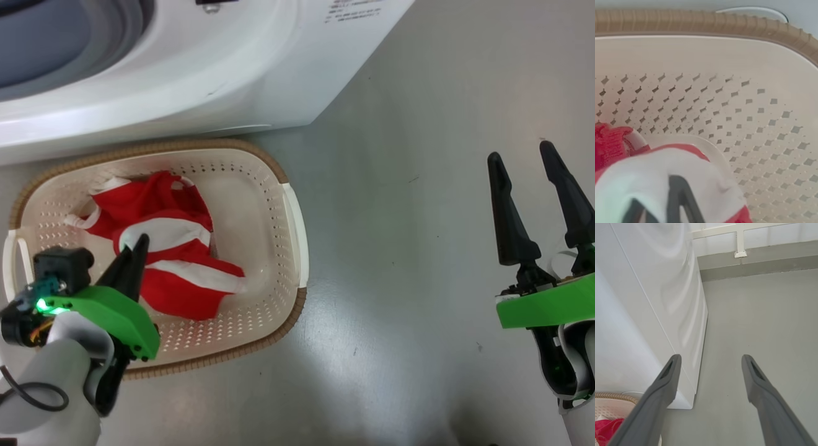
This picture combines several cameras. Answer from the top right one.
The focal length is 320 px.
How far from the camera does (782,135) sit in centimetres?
22.7

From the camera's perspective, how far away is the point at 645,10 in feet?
0.504

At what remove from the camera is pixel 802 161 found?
8.87 inches

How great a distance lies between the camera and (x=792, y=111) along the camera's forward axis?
0.704 ft

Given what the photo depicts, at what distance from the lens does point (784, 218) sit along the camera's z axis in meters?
0.244

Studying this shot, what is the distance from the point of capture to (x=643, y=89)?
19.8 centimetres
